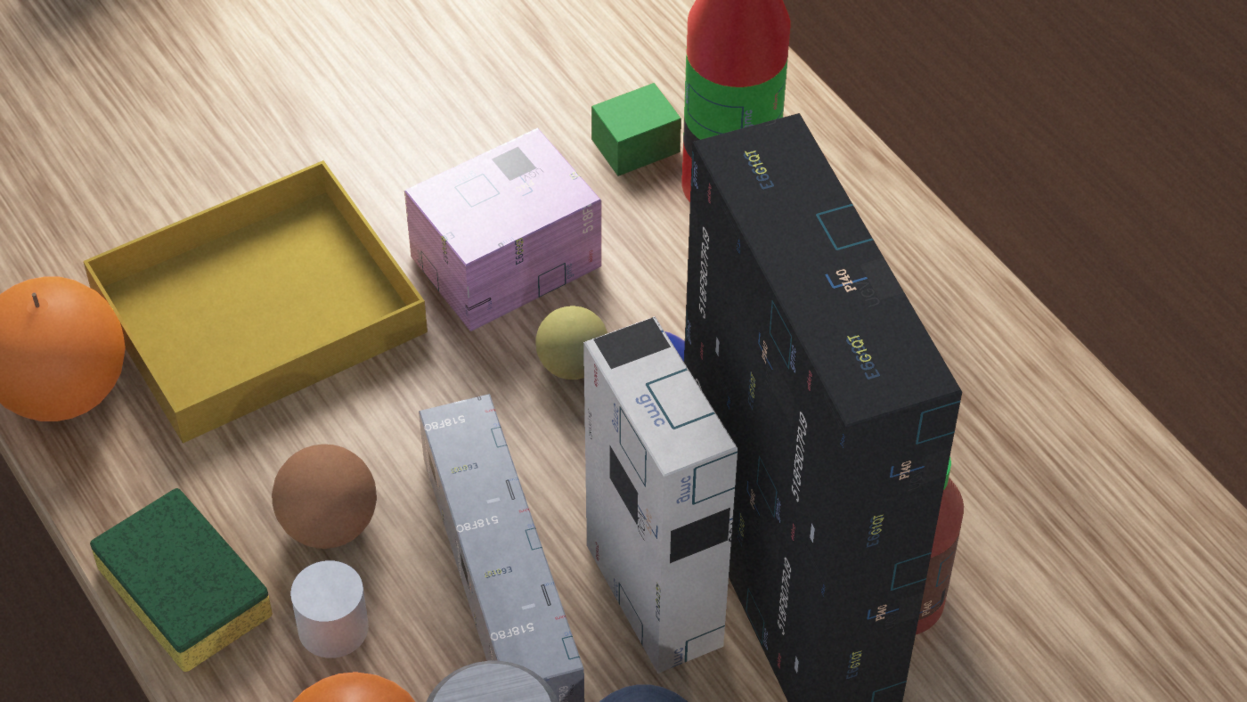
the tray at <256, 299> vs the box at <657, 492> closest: box
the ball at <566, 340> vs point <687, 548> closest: point <687, 548>
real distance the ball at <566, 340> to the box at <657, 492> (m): 0.2
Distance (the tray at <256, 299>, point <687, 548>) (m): 0.4
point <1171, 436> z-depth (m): 1.3
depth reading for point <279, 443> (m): 1.3
